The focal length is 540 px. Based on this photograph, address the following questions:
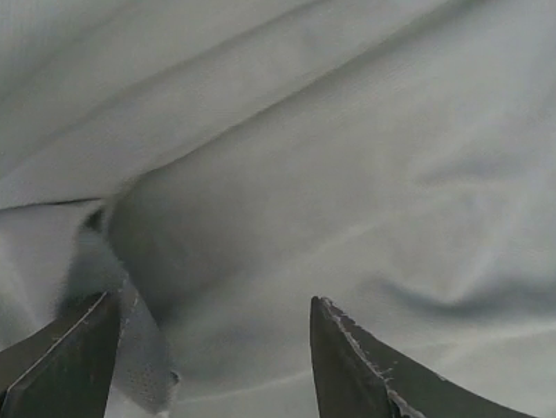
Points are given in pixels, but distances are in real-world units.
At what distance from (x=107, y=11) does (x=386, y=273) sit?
131 millimetres

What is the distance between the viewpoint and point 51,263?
0.151 metres

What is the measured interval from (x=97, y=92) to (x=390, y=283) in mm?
124

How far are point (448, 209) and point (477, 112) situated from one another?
0.036 m

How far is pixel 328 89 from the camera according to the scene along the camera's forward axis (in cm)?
17.3

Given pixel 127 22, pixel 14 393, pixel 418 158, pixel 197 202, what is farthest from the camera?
pixel 418 158

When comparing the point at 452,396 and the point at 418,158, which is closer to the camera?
the point at 452,396

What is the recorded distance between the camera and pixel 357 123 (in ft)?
0.587

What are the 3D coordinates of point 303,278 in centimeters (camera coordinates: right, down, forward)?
(0.9, 2.5, 19.2)

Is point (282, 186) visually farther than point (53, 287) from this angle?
Yes

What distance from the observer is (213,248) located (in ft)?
0.581

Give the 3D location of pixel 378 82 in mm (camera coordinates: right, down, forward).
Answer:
(32, -41, 177)

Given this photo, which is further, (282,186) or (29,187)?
(282,186)

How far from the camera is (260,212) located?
179 millimetres

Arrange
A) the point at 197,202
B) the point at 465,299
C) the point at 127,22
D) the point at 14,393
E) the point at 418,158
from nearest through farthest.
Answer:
the point at 14,393, the point at 127,22, the point at 197,202, the point at 418,158, the point at 465,299

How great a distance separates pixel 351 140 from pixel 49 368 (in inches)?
4.77

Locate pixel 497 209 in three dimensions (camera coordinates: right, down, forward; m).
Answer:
(0.083, 0.000, 0.209)

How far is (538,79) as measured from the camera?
0.197 meters

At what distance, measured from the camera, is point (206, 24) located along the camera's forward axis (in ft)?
0.500

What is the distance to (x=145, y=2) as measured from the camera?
0.470 feet

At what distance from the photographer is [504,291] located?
224 millimetres

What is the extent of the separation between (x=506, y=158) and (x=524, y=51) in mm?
37

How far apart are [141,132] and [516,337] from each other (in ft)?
0.598
